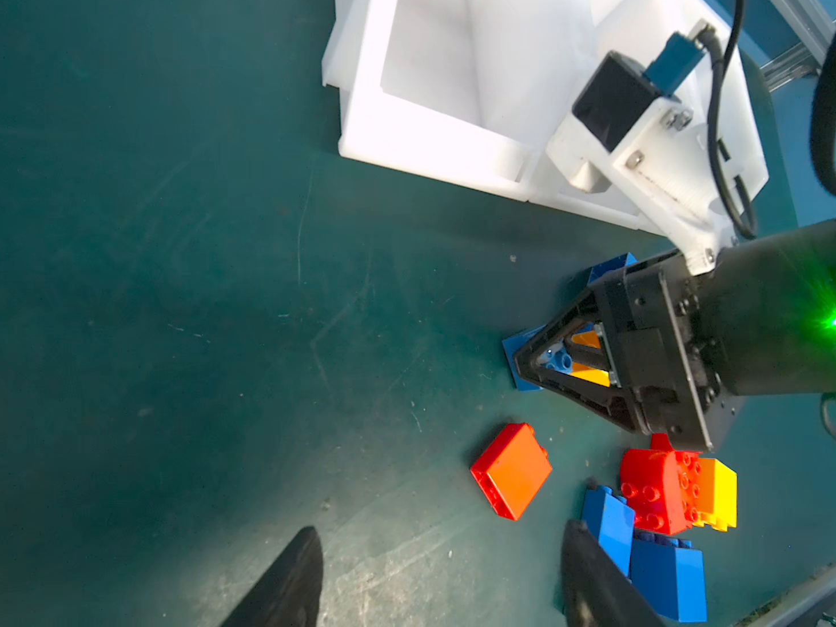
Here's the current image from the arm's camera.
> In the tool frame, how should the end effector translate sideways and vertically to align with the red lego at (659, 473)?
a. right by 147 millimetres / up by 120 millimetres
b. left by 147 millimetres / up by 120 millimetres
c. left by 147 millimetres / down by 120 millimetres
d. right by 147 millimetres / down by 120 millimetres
d. right by 147 millimetres / down by 120 millimetres
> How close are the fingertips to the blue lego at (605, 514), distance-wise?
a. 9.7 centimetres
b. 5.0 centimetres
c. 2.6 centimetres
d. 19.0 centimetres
d. 19.0 centimetres
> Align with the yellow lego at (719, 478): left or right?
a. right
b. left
a. right
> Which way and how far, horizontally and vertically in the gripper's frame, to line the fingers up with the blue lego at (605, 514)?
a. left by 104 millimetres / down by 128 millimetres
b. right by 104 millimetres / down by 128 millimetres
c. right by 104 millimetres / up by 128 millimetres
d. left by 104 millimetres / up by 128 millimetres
b. right by 104 millimetres / down by 128 millimetres
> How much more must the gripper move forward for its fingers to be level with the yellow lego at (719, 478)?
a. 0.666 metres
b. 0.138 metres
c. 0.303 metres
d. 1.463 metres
b. 0.138 metres
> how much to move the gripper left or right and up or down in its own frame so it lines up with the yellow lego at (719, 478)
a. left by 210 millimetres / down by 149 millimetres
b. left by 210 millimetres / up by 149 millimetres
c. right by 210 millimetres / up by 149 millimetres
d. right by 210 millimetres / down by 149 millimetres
d. right by 210 millimetres / down by 149 millimetres
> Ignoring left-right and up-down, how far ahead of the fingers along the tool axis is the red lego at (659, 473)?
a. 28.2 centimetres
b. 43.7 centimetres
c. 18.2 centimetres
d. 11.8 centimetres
d. 11.8 centimetres
